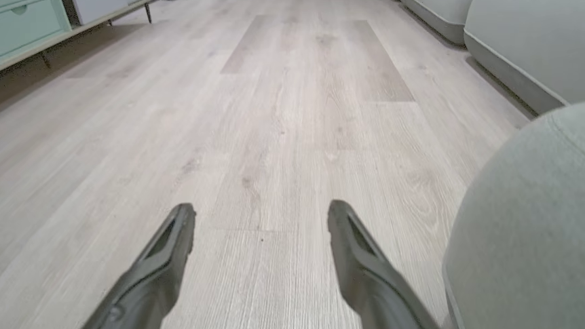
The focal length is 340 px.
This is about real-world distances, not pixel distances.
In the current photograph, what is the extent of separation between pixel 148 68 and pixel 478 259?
5.300ft

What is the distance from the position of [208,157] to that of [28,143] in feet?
2.058

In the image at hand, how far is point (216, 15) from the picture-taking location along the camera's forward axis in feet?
8.647

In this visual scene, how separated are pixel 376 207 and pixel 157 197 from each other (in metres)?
0.495

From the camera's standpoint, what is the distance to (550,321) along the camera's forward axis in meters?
0.260

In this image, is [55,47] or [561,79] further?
[55,47]

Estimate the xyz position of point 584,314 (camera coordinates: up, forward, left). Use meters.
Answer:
(-0.098, 0.234, -0.190)

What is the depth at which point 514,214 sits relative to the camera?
0.317 m

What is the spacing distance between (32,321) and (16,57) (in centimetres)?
117.9

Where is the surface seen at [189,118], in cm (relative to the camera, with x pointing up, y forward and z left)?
(15.5, 111.9, 34.8)

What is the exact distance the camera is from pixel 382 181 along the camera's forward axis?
32.16 inches

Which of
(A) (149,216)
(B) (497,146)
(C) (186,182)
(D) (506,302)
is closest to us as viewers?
(D) (506,302)

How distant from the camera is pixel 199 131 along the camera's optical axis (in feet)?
3.416

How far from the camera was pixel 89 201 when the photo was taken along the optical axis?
2.521 feet

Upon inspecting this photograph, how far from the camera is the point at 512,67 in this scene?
1.092 metres

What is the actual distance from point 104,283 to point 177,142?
49.2 centimetres

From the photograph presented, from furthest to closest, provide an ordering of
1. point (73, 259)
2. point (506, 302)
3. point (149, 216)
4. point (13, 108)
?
point (13, 108)
point (149, 216)
point (73, 259)
point (506, 302)

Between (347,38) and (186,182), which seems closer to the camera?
(186,182)

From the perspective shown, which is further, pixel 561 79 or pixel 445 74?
pixel 445 74

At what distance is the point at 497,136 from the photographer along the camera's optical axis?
97.1cm

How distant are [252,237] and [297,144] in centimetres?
36.6

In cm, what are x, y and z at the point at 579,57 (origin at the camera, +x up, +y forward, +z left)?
(24.7, 82.1, -65.8)

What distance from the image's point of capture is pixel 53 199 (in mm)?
774
